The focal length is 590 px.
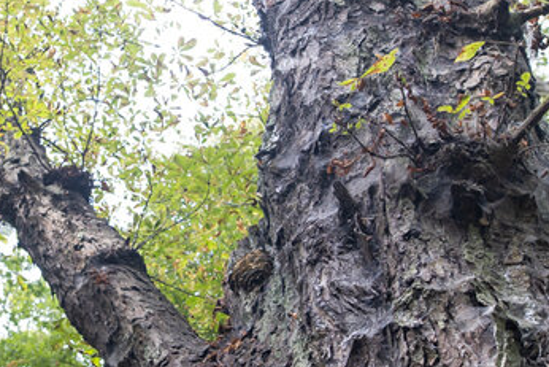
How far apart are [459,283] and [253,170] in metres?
3.30

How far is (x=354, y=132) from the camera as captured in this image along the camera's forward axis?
92.4 inches

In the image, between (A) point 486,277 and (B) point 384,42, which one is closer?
(A) point 486,277

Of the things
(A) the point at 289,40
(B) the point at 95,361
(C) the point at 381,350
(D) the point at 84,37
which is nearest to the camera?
(C) the point at 381,350

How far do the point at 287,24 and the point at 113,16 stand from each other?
96.0 inches

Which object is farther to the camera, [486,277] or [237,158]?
[237,158]

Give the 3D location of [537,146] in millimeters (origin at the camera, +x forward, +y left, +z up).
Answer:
(2271, -886, 127)

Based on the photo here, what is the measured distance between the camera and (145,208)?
15.5ft

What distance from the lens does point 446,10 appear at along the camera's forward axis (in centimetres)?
272

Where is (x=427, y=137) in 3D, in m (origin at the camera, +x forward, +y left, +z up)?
(2.20, -0.51, 0.16)

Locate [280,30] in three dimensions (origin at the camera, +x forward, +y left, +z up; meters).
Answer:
(3.10, 0.00, 0.79)

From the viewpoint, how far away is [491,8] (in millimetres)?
2630

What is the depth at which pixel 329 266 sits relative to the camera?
208 cm

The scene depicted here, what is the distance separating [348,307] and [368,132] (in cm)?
70

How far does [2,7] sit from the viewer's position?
14.1ft

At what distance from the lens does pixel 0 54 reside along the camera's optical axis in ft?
12.7

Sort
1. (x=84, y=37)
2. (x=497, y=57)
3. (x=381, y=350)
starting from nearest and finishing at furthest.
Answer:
(x=381, y=350) → (x=497, y=57) → (x=84, y=37)

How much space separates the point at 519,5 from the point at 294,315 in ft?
6.07

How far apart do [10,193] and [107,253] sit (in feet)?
3.20

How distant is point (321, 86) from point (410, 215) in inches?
30.9

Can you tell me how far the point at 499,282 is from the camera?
6.07 ft

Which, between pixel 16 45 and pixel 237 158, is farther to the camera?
pixel 237 158

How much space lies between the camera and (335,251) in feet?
6.94
